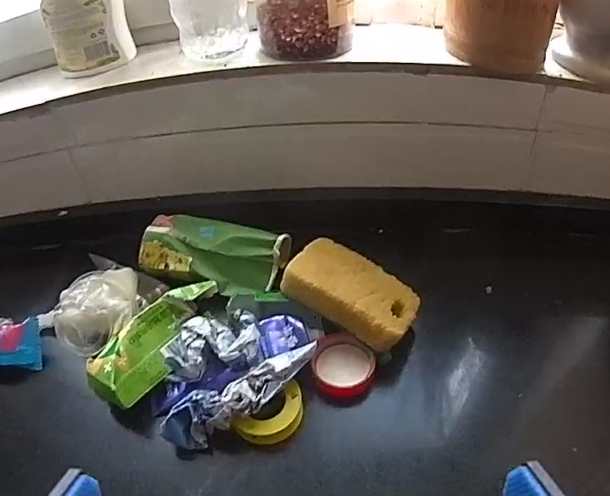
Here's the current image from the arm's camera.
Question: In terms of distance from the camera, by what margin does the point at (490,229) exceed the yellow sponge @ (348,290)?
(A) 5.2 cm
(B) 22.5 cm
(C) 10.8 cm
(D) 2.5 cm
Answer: C

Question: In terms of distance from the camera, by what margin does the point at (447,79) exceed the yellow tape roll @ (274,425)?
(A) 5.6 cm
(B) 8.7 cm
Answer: A

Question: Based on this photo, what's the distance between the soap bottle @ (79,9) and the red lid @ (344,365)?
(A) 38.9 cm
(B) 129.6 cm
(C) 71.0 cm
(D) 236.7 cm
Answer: A

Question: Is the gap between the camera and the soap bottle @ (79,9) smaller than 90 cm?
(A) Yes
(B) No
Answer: A

